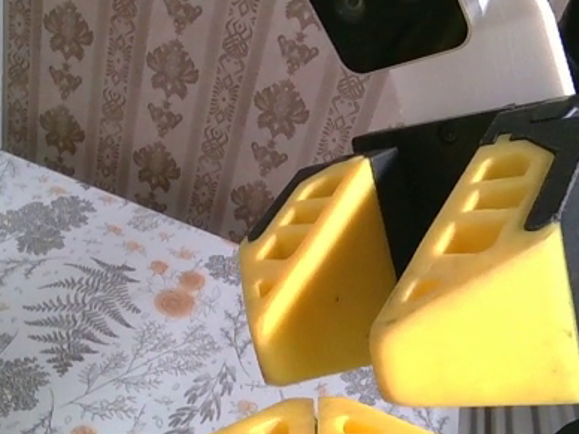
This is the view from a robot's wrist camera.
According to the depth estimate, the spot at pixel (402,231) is 6.5 inches from the camera.
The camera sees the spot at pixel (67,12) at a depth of 27.8 inches.
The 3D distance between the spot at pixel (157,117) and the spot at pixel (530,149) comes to 25.9 inches.
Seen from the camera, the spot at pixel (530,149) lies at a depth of 4.9 inches.
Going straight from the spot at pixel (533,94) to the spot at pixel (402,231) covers 2.1 inches.
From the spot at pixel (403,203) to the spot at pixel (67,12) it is 26.1 inches.
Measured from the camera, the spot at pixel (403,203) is 6.6 inches away.
